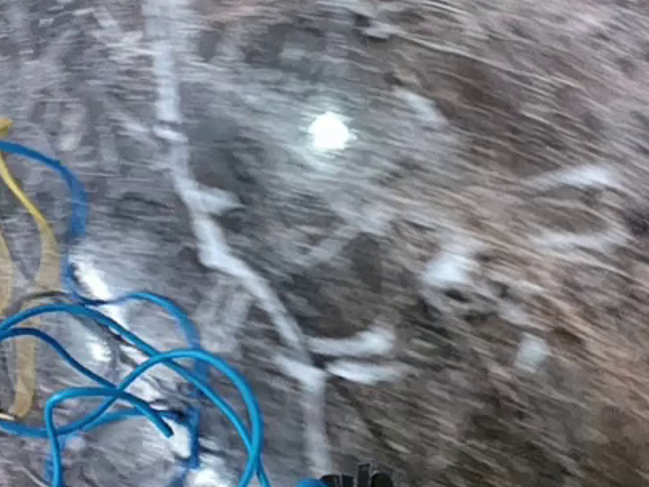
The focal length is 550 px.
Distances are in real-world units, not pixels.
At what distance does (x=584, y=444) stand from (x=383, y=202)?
0.084 meters

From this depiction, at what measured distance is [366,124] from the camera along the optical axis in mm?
157

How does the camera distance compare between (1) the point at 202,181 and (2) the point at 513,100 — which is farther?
(1) the point at 202,181

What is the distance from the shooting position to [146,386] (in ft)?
0.535

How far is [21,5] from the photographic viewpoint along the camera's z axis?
0.753 feet

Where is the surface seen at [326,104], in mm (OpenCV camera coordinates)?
(0, -42, 162)

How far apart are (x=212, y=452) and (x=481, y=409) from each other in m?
0.078

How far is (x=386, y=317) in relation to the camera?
5.67 inches

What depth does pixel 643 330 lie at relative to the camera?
4.81 inches

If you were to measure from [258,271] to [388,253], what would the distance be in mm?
38

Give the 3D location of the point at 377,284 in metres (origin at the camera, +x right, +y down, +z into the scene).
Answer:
(0.014, 0.011, 0.147)

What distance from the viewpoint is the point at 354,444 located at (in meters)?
0.140

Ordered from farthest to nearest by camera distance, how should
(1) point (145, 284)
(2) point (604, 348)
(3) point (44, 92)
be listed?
1. (3) point (44, 92)
2. (1) point (145, 284)
3. (2) point (604, 348)

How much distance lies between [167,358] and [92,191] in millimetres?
69

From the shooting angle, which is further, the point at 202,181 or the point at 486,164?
the point at 202,181

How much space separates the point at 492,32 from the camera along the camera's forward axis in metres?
0.150

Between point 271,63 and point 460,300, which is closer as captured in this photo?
point 460,300

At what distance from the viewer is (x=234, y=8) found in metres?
0.182

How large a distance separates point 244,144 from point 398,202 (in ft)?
0.173

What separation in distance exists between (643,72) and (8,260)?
231 mm

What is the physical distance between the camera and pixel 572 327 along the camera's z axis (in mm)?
128

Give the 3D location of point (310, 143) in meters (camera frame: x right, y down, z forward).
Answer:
(-0.004, -0.030, 0.161)

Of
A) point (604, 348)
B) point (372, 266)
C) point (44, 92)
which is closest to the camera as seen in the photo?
point (604, 348)
